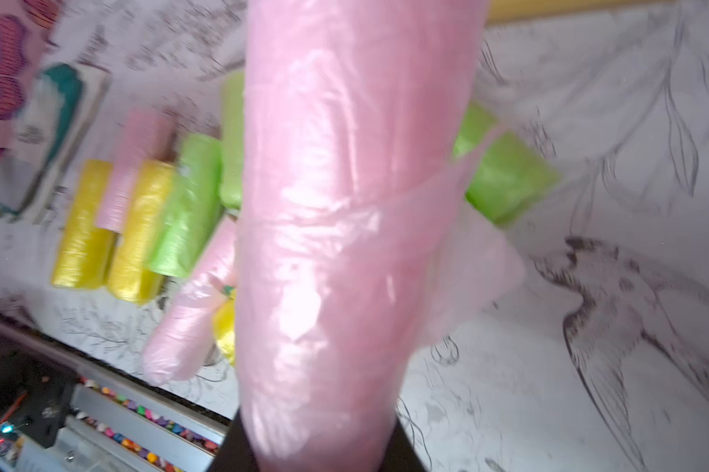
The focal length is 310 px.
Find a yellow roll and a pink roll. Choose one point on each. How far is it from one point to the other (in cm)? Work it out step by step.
Yellow roll: pixel (85, 246), depth ≈ 34.9 cm
Pink roll: pixel (143, 143), depth ≈ 35.6 cm
Difference in the image plane ≈ 12.4 cm
Depth difference = 35.6 − 34.9 = 0.7 cm
Distance = √(difference in the image plane² + depth difference²) = √(12.4² + 0.7²) = 12.4 cm
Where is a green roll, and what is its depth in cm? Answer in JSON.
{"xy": [193, 211], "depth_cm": 30.2}
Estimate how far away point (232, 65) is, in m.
0.393
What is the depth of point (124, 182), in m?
0.346
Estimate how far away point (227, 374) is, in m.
0.292
